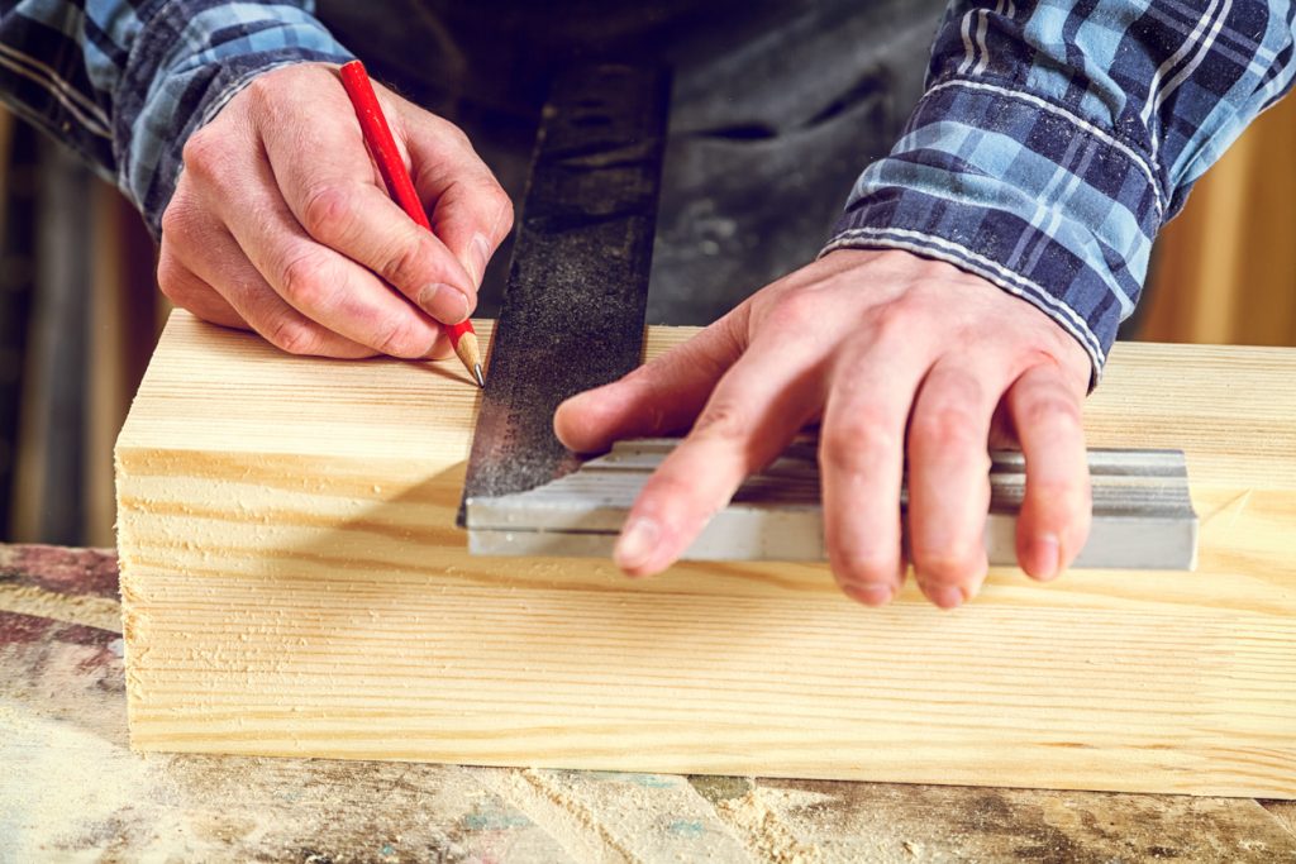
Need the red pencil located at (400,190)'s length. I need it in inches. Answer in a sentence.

Physically, the red pencil located at (400,190) is about 4 in in length.

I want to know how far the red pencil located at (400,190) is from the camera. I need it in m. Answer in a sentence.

From where the picture was taken, the red pencil located at (400,190) is about 0.57 m away.

